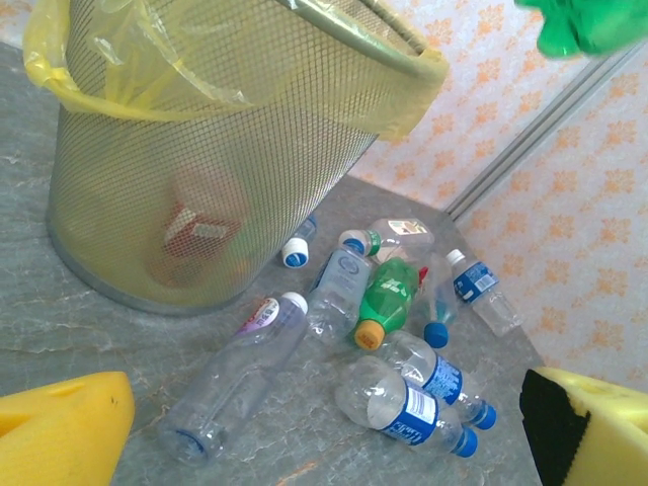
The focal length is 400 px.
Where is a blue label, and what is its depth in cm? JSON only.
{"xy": [478, 278], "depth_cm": 66.1}
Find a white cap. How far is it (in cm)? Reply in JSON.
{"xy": [291, 296], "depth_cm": 40.3}
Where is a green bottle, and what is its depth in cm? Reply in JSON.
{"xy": [390, 294], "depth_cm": 47.4}
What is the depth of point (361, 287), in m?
0.457
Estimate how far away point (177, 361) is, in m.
0.335
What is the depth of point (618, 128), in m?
0.744
